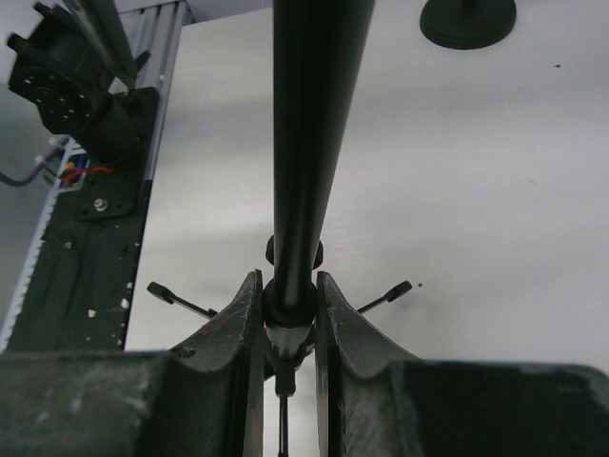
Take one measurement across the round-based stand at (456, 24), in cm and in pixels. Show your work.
True size: about 10.4 cm
Opposite edges: (420, 24), (513, 24)
Apparent size = 513 - 420 = 93 px
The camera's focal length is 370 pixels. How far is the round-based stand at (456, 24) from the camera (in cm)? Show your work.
Depth = focal length * true size / apparent size = 370 * 10.4 / 93 = 41.4 cm
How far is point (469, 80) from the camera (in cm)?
40.9
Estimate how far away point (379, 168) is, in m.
0.374
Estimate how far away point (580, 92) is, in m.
0.374
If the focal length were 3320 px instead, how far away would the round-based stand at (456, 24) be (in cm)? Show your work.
Depth = focal length * true size / apparent size = 3320 * 10.4 / 93 = 371.3 cm
